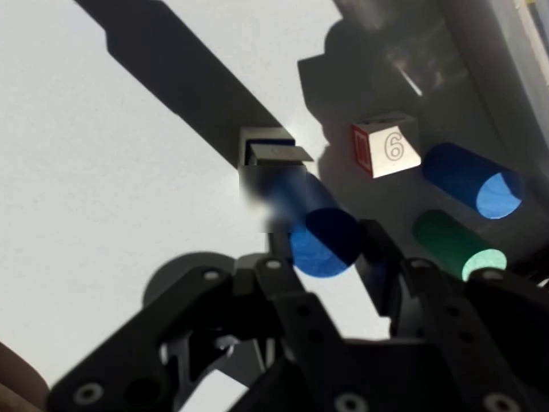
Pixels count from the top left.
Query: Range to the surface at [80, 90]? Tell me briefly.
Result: The depth of the surface at [80, 90] is 9.2 in.
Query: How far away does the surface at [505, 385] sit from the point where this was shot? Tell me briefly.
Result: Relative to the camera, the surface at [505, 385] sits at a depth of 3.0 in.
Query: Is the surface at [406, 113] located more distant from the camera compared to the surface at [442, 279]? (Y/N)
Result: Y
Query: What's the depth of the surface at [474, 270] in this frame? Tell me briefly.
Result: The surface at [474, 270] sits 5.0 in from the camera.
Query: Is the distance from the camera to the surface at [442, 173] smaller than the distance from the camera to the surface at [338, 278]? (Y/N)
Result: Y
